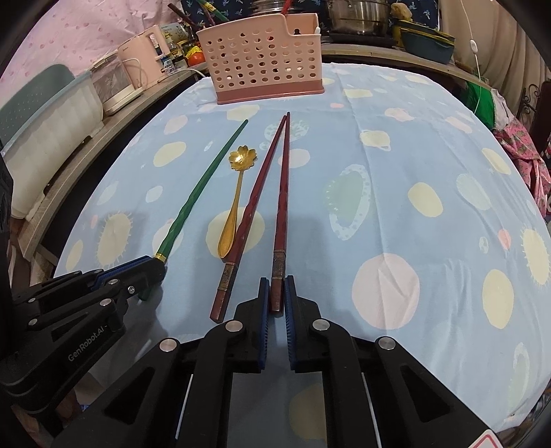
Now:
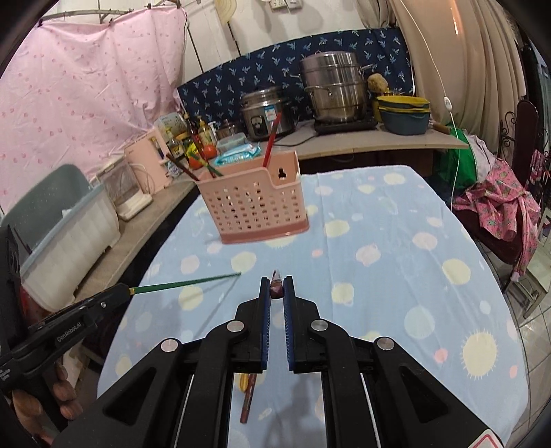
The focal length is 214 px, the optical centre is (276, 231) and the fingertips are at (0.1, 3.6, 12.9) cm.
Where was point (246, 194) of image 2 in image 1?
[255, 41]
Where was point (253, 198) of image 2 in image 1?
[262, 46]
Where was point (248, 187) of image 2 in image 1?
[258, 33]
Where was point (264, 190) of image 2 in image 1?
[277, 37]
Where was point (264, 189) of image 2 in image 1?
[277, 36]
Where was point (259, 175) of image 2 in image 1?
[273, 20]
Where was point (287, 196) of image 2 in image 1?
[303, 48]
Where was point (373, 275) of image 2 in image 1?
[408, 129]
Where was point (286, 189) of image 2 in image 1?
[303, 39]
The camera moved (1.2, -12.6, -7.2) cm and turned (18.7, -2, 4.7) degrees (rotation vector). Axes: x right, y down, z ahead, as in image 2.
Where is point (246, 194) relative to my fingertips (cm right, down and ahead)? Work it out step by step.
Same point in image 1: (255, 41)
Lens distortion: too large to triangulate
Estimated depth ≈ 37.0 cm
Right of the camera ≈ -5.3 cm
Down from the camera ≈ -6.5 cm
Offset = (right, down, depth) - fingertips = (-5.3, -6.5, 37.0) - (0.1, 3.6, 12.9) = (-5.4, -10.1, 24.1) cm
Between the fingers? no
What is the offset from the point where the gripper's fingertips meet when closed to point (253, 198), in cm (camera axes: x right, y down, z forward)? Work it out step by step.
Same point in image 1: (262, 46)
Lens distortion: too large to triangulate
Estimated depth ≈ 37.1 cm
Right of the camera ≈ -4.1 cm
Down from the camera ≈ -5.9 cm
Offset = (right, down, depth) - fingertips = (-4.1, -5.9, 37.1) - (0.1, 3.6, 12.9) = (-4.2, -9.5, 24.2) cm
Between the fingers? no
